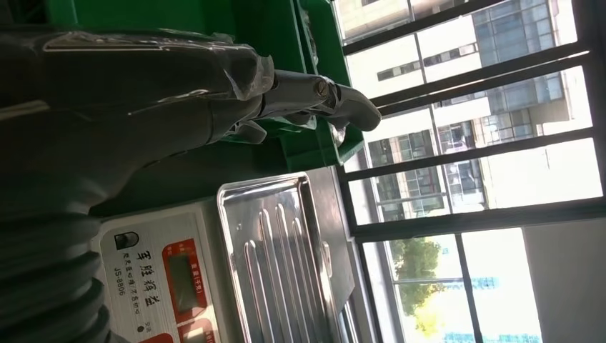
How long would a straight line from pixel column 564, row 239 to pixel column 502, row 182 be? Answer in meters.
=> roughly 0.521m
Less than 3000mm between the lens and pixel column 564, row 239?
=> Yes
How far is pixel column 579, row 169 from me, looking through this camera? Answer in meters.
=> Roughly 1.886m.
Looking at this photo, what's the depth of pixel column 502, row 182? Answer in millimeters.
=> It's about 2104mm away.
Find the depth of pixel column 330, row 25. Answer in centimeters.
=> That's 80.5cm.
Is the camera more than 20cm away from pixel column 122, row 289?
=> Yes
